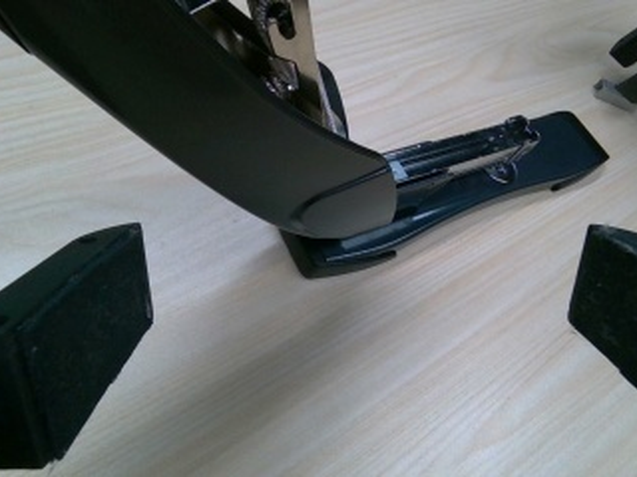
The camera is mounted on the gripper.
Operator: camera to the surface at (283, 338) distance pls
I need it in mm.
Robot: It's 192 mm away.
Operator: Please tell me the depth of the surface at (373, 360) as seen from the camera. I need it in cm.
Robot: 19.7 cm.
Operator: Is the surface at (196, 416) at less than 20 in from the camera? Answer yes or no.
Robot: Yes
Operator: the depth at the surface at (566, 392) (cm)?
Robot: About 21.2 cm.
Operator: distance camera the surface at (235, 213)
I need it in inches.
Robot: Depth: 8.5 in.
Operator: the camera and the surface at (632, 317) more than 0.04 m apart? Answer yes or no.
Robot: Yes
